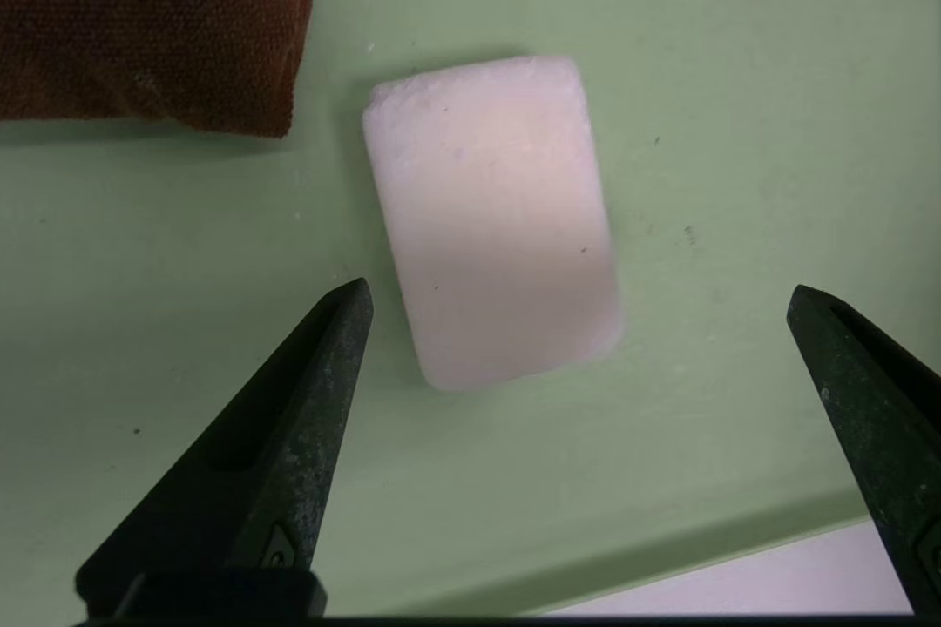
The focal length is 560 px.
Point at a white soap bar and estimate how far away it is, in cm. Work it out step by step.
Position in the image: (479, 142)
Edges: (464, 66), (531, 373)
Span in pixels = √((531 − 464)² + (373 − 66)²) = 314 px
Real span ≈ 8.4 cm
Distance from the camera = focal length × real span ÷ span in pixels = 560 × 8.4 ÷ 314 = 15.0 cm
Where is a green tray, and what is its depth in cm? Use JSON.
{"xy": [557, 486], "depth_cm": 19.4}
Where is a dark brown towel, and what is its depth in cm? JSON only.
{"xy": [189, 62], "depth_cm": 12.2}
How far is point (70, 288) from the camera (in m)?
0.16
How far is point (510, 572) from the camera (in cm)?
19.5
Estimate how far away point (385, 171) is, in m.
0.14
